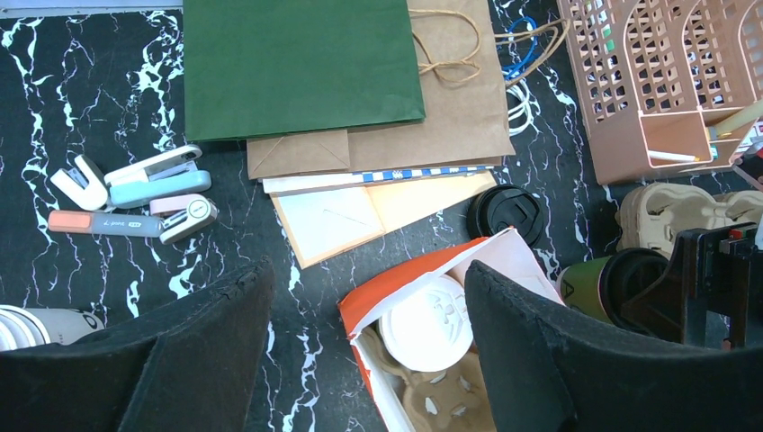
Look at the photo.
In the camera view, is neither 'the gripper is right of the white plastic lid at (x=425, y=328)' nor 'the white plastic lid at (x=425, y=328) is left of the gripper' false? No.
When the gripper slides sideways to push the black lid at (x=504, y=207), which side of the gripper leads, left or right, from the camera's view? Right.
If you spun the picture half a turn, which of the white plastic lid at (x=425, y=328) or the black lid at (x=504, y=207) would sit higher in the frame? The white plastic lid.
